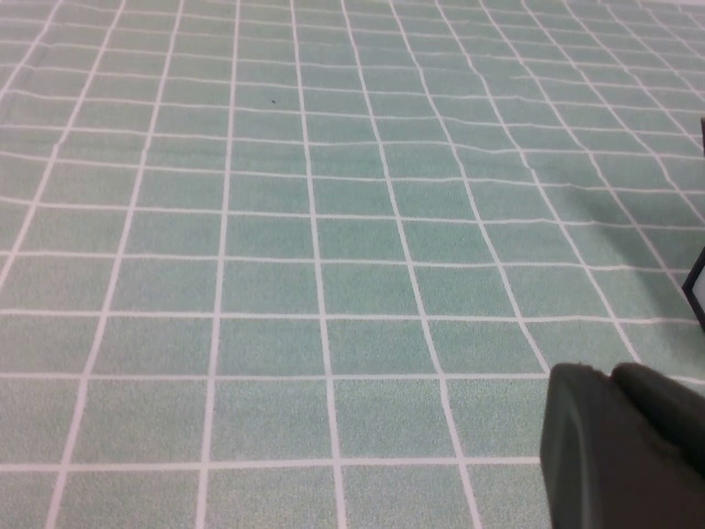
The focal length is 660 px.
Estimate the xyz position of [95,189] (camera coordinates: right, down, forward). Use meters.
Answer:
(-0.137, -0.046, 0.361)

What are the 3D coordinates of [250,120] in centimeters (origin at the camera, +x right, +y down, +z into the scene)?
(-6.4, -10.0, 43.6)

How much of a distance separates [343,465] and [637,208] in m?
0.258

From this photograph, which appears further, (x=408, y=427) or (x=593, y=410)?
(x=408, y=427)

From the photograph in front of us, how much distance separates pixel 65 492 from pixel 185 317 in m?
0.090

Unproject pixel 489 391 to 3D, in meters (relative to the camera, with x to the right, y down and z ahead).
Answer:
(0.060, 0.050, 0.281)

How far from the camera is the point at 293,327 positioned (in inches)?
11.73

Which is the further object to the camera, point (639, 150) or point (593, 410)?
point (639, 150)

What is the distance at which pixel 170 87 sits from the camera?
1.502 feet

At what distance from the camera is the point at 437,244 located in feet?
1.166

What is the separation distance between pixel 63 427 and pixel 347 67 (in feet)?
1.173

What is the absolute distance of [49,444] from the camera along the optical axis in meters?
0.243

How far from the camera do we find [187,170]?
38.4 centimetres

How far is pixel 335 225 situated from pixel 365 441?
138mm

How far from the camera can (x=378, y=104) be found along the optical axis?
18.65 inches

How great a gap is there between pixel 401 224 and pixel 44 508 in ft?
0.722

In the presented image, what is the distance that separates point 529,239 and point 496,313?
67mm

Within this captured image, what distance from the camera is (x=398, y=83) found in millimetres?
503

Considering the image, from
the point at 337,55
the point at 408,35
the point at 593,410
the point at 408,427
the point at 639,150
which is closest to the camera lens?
the point at 593,410

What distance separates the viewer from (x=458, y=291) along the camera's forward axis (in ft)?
1.074

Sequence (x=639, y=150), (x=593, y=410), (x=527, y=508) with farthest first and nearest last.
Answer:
(x=639, y=150)
(x=527, y=508)
(x=593, y=410)

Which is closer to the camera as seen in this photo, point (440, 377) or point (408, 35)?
point (440, 377)

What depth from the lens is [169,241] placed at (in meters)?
0.335
